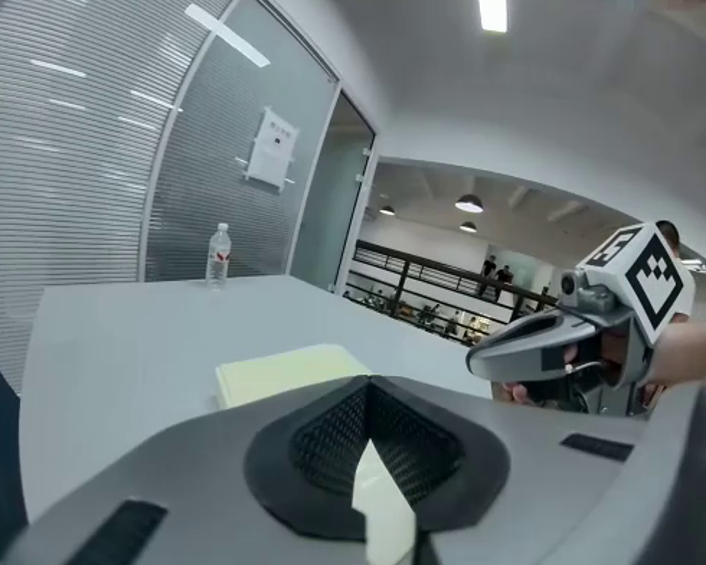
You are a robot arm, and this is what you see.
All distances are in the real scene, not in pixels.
Please give distance of the point at 247,276 from the point at 309,216.
1.01 meters
Please give distance of the point at 405,346 from the point at 438,137.
2.36 meters
Please give distance of the point at 483,234 from the point at 270,136.
4.14 meters
Checking: how far is the point at 247,276 from my camera right now?
1.45 meters
